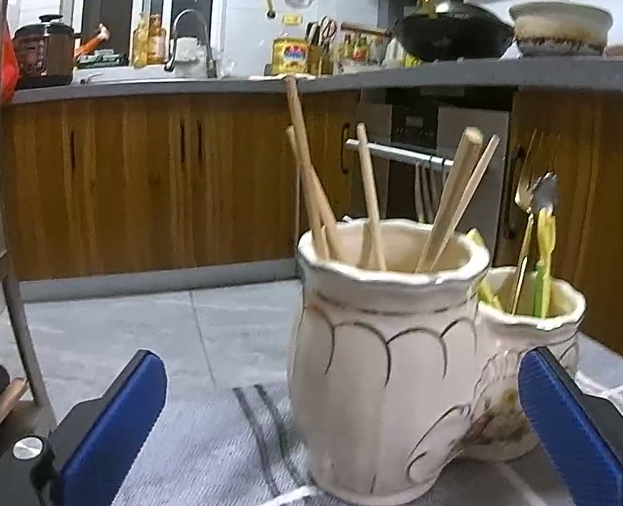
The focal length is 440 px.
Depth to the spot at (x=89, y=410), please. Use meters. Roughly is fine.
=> 0.08 m
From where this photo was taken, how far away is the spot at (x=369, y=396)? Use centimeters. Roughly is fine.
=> 17 cm
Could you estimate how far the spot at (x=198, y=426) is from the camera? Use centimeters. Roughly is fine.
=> 25 cm
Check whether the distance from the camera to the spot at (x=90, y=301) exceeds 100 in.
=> no
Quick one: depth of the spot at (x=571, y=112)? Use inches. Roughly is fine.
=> 20 in
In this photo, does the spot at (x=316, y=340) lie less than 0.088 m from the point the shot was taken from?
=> no
